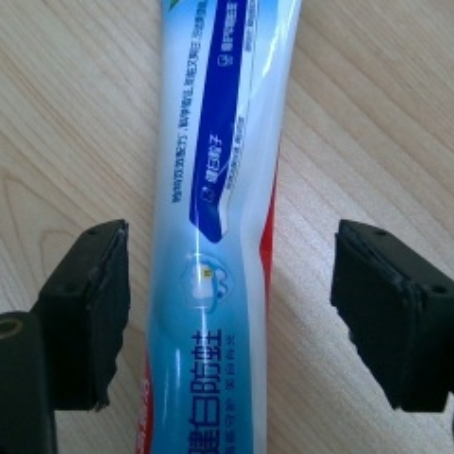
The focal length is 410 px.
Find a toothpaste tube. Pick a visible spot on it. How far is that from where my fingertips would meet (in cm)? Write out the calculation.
Where the fingertips would meet: pixel (228, 250), depth: about 11.2 cm
Toothpaste tube: pixel (227, 36), depth: about 13.1 cm
Ahead = object depth - fingertip depth = 13.1 - 11.2 = 1.9 cm
Right of the fingertips: about 0.1 cm
Down from the fingertips: about -6.7 cm
Distance = sqrt(ahead^2 + right^2 + down^2) = sqrt(1.9^2 + 0.1^2 + (-6.7)^2) = 7.0 cm
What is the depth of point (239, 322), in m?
0.113
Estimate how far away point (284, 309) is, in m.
0.145
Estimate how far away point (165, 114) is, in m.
0.133
